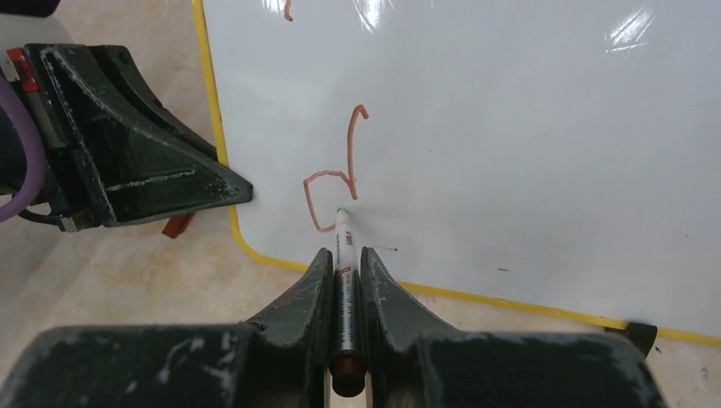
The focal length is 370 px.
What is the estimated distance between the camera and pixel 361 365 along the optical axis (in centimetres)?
9.1

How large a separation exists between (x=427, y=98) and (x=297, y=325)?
0.445ft

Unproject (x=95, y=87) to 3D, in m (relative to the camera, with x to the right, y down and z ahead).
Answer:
(-0.140, -0.063, 0.192)

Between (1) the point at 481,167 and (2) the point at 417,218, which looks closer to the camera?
(1) the point at 481,167

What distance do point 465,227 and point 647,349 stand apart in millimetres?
125

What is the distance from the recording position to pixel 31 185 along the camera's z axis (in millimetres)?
181

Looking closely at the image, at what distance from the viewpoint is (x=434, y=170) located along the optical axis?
0.641 feet

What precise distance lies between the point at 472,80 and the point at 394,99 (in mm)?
38

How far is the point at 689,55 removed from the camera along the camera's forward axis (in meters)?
0.145

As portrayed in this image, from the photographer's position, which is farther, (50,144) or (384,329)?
(50,144)

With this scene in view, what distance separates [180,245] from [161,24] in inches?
10.80

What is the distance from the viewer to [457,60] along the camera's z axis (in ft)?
0.546

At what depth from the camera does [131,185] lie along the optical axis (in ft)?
0.694

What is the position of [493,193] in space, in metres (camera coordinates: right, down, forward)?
(0.070, -0.007, 0.193)

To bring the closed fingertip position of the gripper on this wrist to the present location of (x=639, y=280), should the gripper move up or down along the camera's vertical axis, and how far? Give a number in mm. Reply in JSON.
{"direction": "down", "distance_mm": 19}

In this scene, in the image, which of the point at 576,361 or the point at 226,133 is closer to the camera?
the point at 576,361

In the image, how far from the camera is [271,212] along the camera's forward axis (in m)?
0.235

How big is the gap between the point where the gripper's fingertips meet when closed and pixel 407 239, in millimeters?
78

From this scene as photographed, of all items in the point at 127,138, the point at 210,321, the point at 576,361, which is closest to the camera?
the point at 576,361

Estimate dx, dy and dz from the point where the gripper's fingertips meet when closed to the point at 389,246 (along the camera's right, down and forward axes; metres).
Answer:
(0.022, 0.004, 0.077)

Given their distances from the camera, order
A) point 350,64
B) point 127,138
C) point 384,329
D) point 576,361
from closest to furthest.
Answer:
point 576,361
point 384,329
point 350,64
point 127,138

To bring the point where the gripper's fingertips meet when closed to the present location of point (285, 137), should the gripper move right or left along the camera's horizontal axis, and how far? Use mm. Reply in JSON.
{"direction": "left", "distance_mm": 39}

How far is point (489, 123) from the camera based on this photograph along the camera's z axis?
6.96 inches

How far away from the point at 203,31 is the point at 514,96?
15.7cm

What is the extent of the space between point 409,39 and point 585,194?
0.115 m

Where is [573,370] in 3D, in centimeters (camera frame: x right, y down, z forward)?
(1.9, 1.5, 3.3)

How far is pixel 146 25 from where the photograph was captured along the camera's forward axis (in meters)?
0.414
